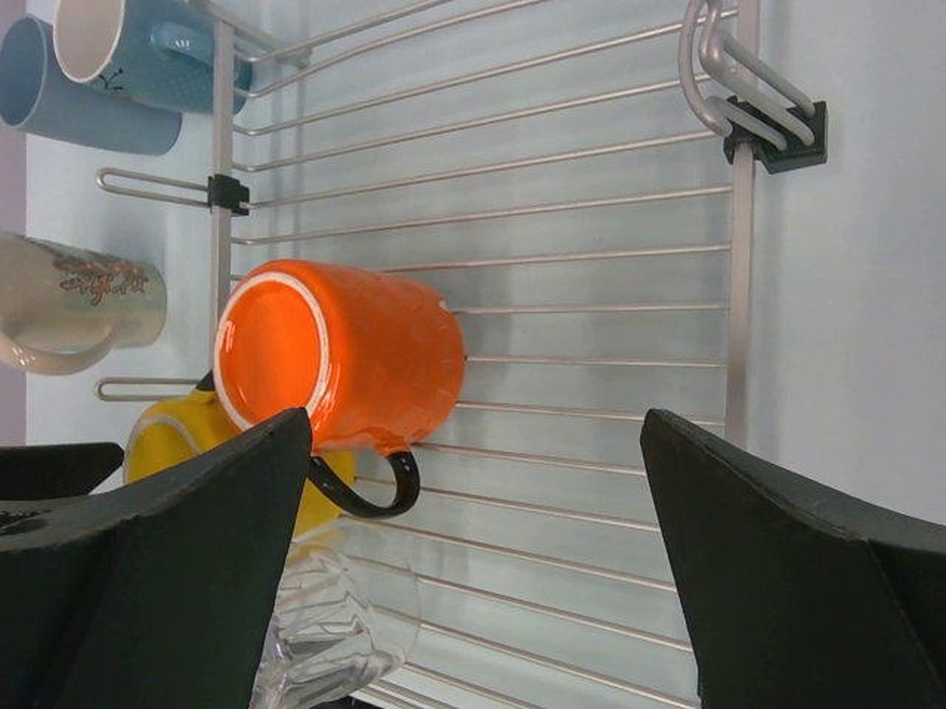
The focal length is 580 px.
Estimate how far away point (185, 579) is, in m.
0.09
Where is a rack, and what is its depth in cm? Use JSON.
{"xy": [580, 229], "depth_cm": 30.5}
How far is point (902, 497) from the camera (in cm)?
23.5
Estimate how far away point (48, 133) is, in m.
0.41
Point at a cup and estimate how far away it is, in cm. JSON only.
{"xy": [40, 104], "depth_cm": 38.6}
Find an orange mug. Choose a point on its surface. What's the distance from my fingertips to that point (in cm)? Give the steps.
Where the fingertips would meet: at (475, 423), depth ≈ 14.9 cm
Orange mug: at (356, 346), depth ≈ 22.7 cm
Forward = object depth - fingertip depth = 22.7 - 14.9 = 7.8 cm
Right of the fingertips ≈ -4.7 cm
Down from the fingertips ≈ -2.2 cm
Total distance = sqrt(forward^2 + right^2 + down^2) = sqrt(7.8^2 + (-4.7)^2 + (-2.2)^2) = 9.4 cm
